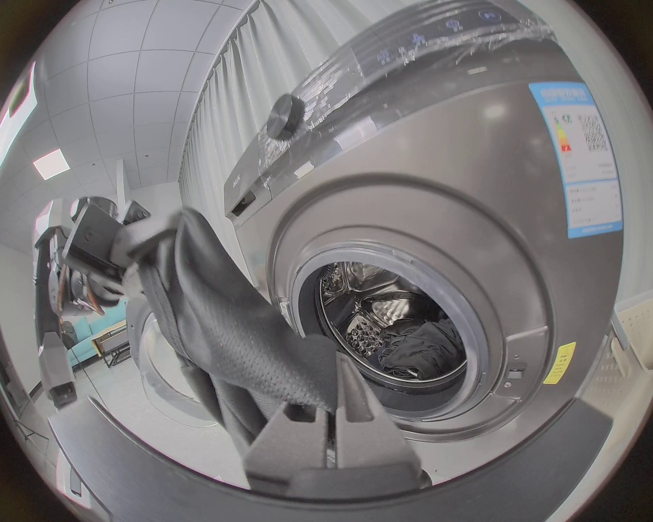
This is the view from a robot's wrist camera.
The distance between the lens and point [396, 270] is 6.5 in.
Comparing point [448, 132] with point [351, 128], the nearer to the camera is point [448, 132].
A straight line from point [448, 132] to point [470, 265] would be 4.2 in long.
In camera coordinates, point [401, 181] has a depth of 5.4 in.
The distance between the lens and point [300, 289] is 11.2 in.
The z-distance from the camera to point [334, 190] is 7.2 in.
